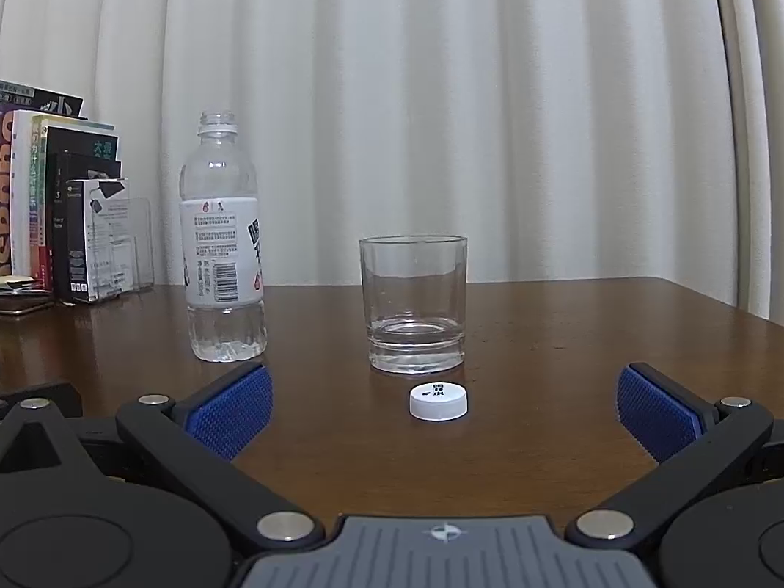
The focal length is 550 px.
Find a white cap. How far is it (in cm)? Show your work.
Pixel: (435, 400)
Edge pixels: (409, 401), (467, 401)
Size in pixels = 467 - 409 = 58 px
Actual size ≈ 2.9 cm
Distance = focal length · actual size / size in pixels = 550 · 2.9 / 58 = 27.5 cm
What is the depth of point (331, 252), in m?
0.759
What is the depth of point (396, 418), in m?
0.269
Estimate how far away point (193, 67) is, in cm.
72.6
